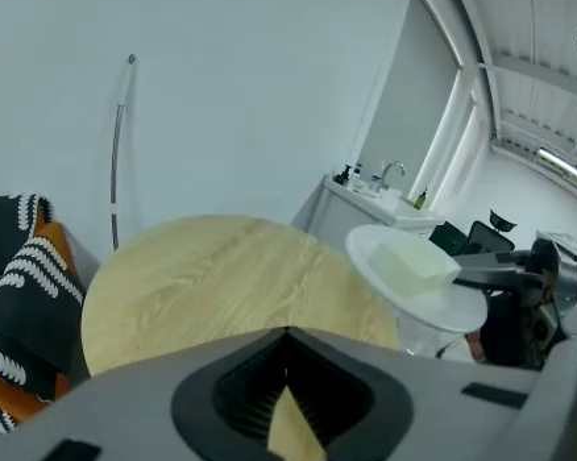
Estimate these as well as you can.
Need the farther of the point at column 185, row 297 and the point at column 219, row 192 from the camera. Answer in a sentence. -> The point at column 219, row 192, it's more distant.
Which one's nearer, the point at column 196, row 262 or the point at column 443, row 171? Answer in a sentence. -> That would be the point at column 196, row 262.
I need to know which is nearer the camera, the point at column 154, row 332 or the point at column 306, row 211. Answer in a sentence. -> The point at column 154, row 332 is the nearer one.
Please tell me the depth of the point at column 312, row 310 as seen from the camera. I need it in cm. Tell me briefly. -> Looks like 34.2 centimetres.
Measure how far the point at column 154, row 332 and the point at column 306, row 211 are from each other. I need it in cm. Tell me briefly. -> Roughly 107.0 centimetres.
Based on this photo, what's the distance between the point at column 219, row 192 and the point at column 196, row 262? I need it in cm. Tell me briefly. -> roughly 56.2 centimetres
